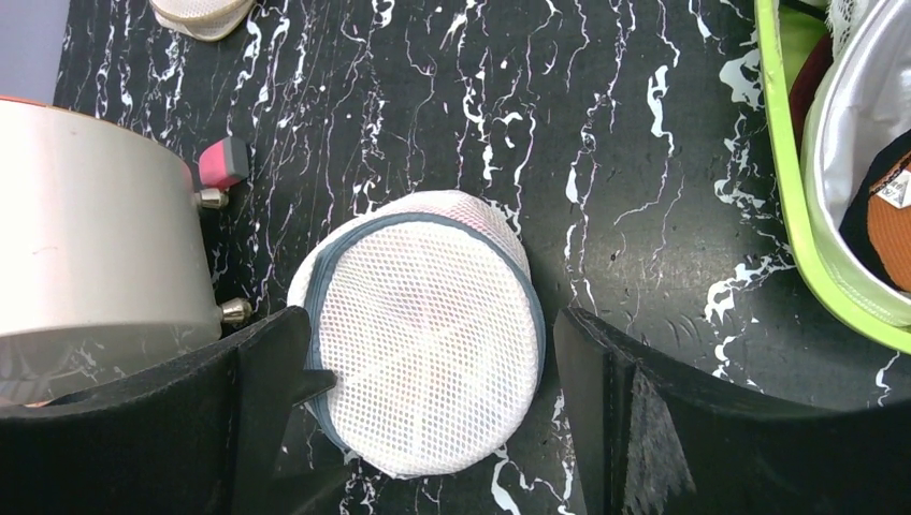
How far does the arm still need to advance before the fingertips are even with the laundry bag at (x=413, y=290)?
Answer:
approximately 0.087 m
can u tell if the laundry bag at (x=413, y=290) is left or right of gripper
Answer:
left
